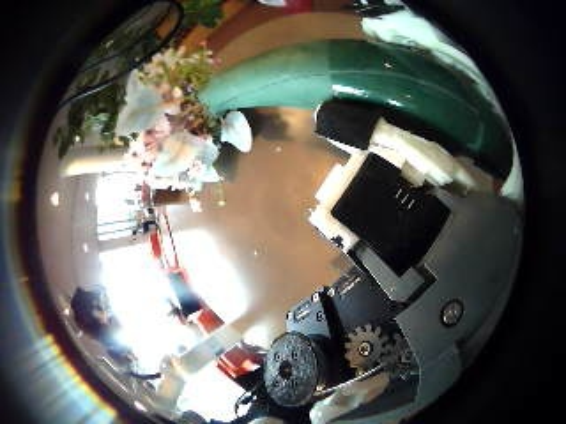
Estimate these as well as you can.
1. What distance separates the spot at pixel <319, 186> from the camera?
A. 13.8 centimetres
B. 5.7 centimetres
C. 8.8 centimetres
A. 13.8 centimetres
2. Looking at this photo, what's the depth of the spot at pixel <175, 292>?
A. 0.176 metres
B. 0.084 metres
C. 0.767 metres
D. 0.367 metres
C. 0.767 metres
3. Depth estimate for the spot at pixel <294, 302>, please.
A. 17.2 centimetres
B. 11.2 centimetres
A. 17.2 centimetres
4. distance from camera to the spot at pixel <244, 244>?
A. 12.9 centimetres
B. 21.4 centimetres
B. 21.4 centimetres
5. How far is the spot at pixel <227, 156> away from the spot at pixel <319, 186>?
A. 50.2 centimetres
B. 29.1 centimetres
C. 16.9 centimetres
C. 16.9 centimetres
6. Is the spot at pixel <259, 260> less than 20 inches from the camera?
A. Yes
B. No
A. Yes
